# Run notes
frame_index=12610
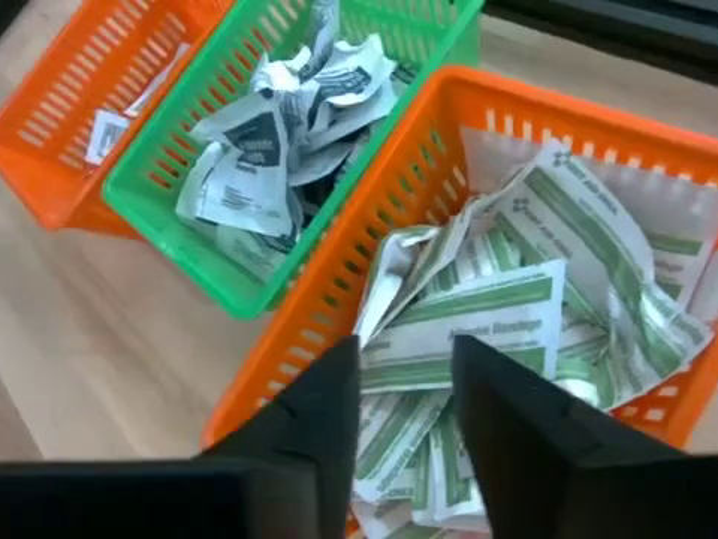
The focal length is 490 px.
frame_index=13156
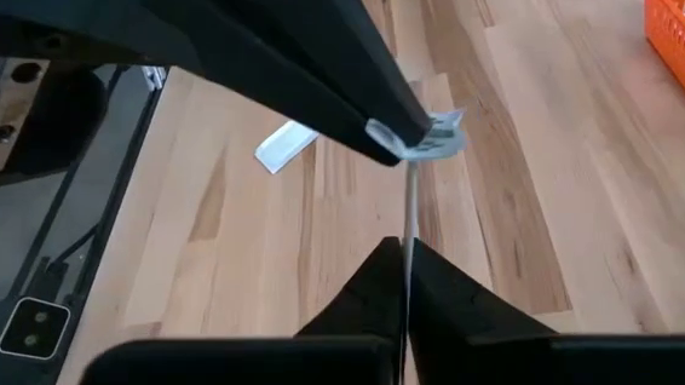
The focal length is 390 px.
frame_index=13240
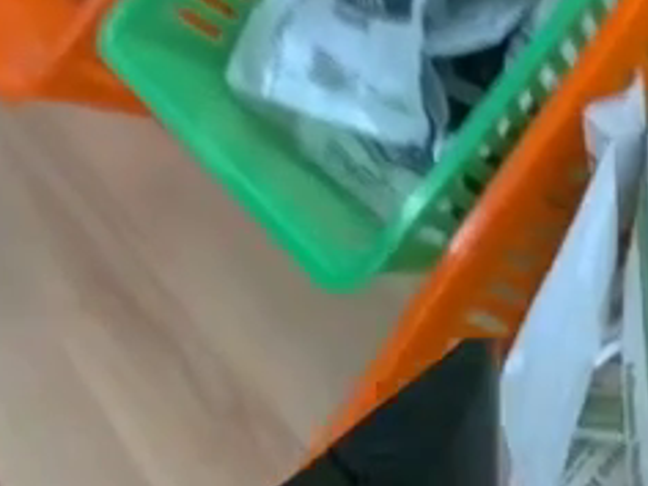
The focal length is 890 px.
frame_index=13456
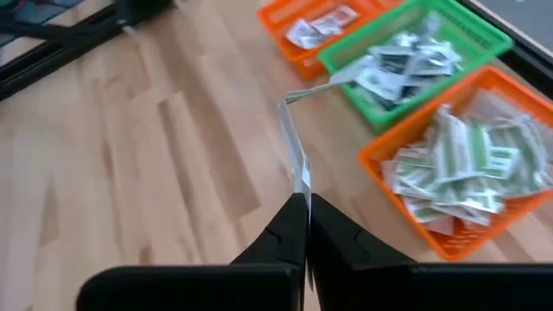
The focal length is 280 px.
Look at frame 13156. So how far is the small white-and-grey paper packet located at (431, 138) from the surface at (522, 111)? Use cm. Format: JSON {"result_cm": 28}
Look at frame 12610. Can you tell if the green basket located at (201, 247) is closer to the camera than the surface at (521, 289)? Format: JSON {"result": false}
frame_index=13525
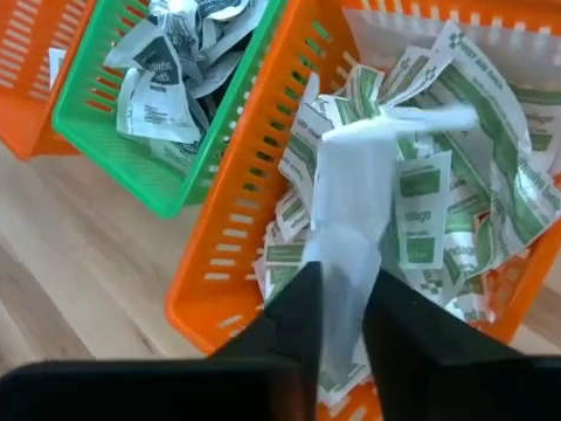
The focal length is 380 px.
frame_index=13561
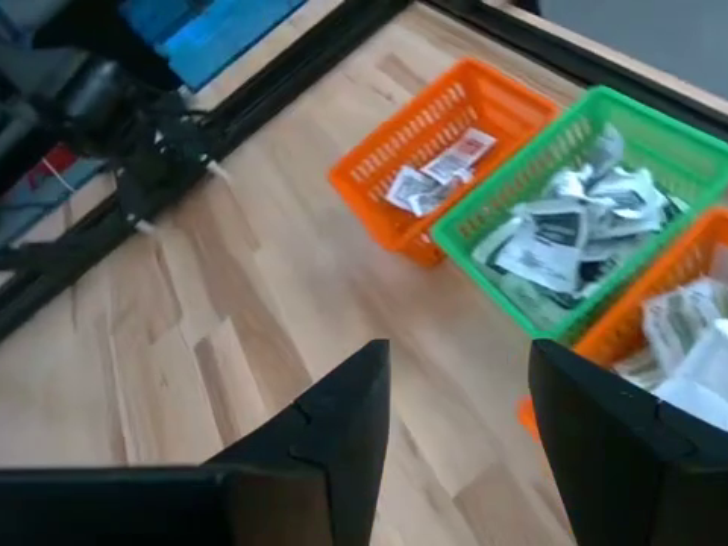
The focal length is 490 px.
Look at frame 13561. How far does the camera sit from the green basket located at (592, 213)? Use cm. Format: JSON {"result_cm": 26}
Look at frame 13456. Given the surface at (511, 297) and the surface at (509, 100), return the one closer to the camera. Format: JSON {"result": "surface at (511, 297)"}
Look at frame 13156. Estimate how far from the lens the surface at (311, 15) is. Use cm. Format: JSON {"result_cm": 6}
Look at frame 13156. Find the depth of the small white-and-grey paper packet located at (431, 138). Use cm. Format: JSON {"result_cm": 7}
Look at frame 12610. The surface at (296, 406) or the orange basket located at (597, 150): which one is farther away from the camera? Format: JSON {"result": "orange basket located at (597, 150)"}
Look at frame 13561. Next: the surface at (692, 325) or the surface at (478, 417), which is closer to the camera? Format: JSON {"result": "surface at (692, 325)"}
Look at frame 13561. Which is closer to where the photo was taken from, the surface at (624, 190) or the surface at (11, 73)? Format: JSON {"result": "surface at (624, 190)"}
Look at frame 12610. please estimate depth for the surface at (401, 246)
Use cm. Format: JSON {"result_cm": 16}
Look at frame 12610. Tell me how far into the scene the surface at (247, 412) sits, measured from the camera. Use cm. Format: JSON {"result_cm": 16}
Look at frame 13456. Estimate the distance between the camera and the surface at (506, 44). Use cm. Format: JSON {"result_cm": 26}
